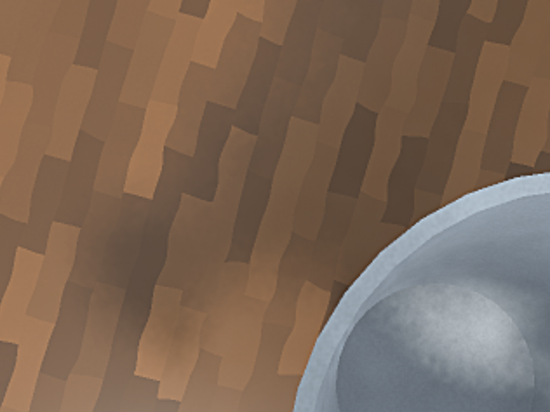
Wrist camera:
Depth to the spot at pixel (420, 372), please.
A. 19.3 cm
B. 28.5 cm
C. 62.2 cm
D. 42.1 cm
A.

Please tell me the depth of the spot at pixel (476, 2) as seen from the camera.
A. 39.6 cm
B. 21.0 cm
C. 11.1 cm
B.

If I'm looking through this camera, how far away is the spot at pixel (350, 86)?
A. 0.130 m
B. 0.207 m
B.

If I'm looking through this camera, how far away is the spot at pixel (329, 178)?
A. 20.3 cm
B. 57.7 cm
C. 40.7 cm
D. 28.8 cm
A.

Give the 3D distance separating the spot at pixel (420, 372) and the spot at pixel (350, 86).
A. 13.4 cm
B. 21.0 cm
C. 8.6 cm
C.

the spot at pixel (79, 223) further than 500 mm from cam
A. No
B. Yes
A.

